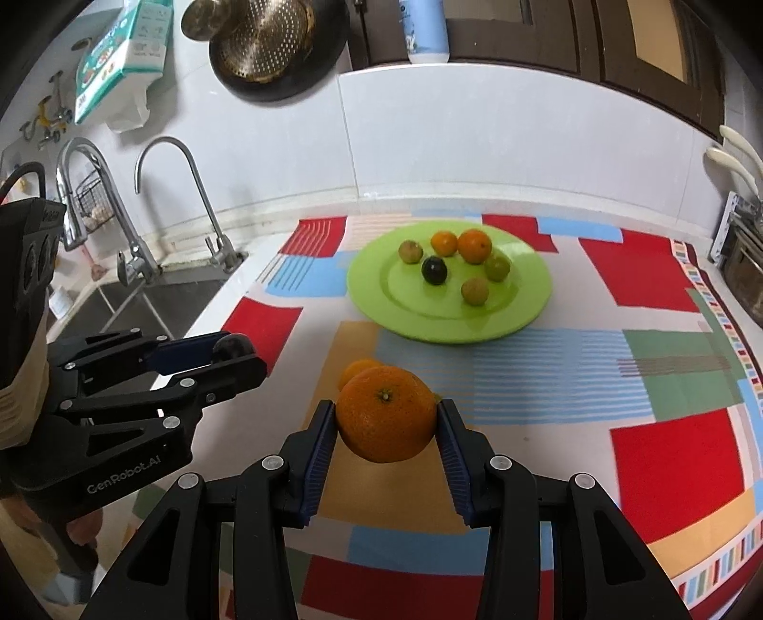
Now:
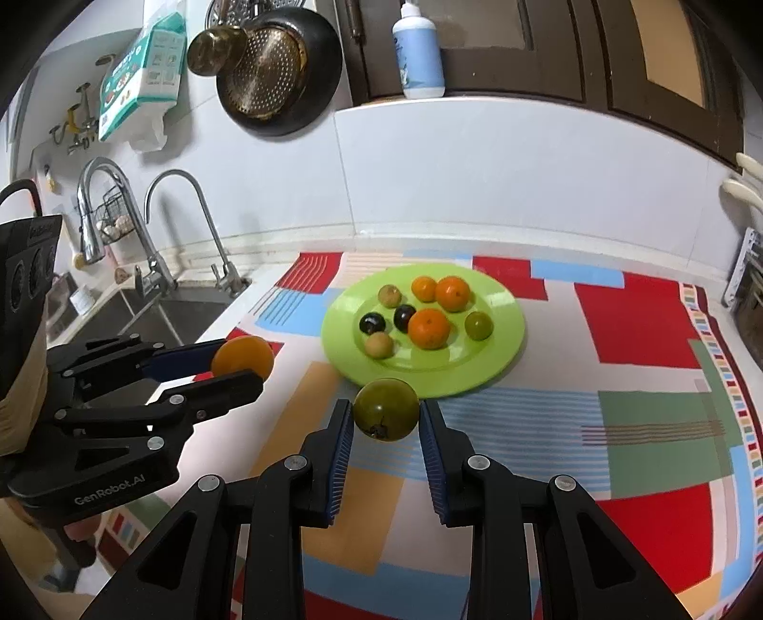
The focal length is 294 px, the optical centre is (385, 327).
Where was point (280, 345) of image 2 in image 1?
[298, 309]
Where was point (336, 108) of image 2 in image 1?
[340, 71]
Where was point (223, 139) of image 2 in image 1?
[213, 108]
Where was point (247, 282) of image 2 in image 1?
[242, 255]
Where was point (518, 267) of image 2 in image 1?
[525, 224]
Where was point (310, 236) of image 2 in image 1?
[308, 202]
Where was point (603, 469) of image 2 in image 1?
[642, 396]
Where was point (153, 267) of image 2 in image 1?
[135, 253]
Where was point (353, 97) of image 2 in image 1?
[352, 63]
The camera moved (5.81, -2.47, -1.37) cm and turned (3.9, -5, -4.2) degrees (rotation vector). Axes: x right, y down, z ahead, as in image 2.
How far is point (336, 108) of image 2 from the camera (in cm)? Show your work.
Match in image 1: (340, 71)
Lens distortion: too large to triangulate
Depth by eye ≈ 32.9 cm
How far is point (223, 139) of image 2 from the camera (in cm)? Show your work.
Match in image 1: (213, 108)
Lens distortion: too large to triangulate
Depth by eye ≈ 38.3 cm
